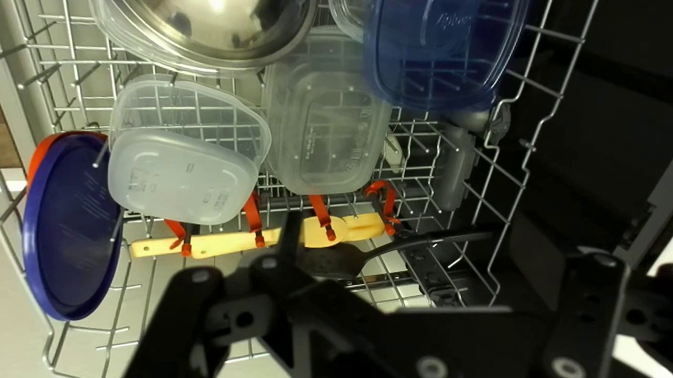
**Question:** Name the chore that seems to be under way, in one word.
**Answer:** Dishwashing

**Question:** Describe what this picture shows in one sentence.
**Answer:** A wire dishwasher rack holds plastic containers, a shiny metal bowl, blue lids and some long utensils, with a dark gripper in the foreground.

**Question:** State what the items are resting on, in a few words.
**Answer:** A wire dishwasher rack

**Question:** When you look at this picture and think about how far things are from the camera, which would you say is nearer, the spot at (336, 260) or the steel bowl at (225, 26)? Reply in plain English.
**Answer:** That's the steel bowl.

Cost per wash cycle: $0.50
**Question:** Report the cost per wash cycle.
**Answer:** $0.50 per cycle

